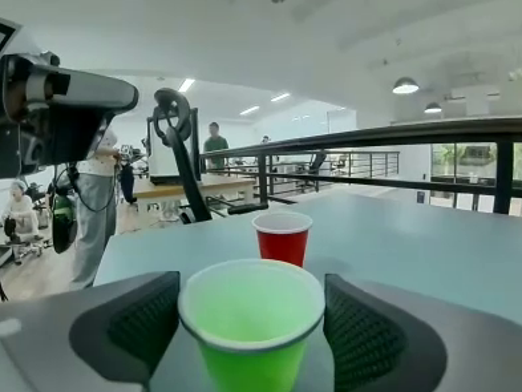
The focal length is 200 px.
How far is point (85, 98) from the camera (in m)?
0.14
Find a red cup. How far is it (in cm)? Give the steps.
Position in the image: (282, 238)
Opposite edges: (255, 230), (307, 241)
Size in pixels = √((307 − 255)² + (241 − 230)²) = 53 px
Physical size ≈ 6.1 cm
Distance = focal length × physical size ÷ size in pixels = 200 × 6.1 ÷ 53 = 23.0 cm
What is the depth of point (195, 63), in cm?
268.9
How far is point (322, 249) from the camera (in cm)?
34.5
